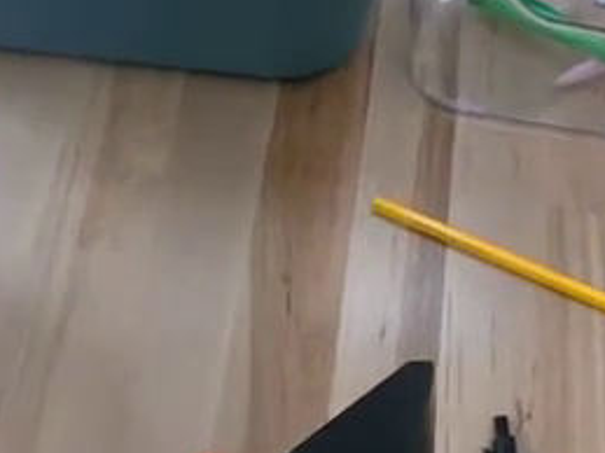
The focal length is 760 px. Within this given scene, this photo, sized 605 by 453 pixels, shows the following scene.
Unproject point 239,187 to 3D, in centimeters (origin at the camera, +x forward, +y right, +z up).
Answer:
(36.3, -2.7, 1.7)

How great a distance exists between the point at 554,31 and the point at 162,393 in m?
0.218

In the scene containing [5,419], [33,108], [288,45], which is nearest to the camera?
[5,419]

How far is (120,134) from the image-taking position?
376mm

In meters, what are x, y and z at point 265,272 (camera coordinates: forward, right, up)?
(0.346, -0.015, -0.020)

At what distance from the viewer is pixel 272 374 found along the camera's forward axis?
1.069ft

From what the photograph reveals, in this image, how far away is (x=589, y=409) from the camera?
1.027ft

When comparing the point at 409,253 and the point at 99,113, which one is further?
the point at 99,113

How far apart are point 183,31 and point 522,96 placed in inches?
6.14

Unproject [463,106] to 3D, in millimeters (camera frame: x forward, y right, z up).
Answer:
(380, 81, 61)

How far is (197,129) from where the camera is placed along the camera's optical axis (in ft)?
1.238

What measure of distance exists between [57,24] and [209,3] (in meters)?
0.073

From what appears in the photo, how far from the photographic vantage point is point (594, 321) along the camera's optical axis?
1.086ft

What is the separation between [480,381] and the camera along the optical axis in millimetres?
321

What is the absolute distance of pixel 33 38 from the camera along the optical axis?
14.82 inches

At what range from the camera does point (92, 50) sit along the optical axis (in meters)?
0.380

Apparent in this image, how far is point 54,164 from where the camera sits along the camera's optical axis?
0.370 meters

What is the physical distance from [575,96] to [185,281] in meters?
0.198

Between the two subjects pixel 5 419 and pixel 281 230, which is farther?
pixel 281 230

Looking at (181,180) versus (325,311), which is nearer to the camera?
(325,311)

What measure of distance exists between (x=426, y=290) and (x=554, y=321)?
0.061 meters

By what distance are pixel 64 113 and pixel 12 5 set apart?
0.050 m

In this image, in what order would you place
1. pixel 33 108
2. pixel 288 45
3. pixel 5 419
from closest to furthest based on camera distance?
pixel 5 419 < pixel 288 45 < pixel 33 108
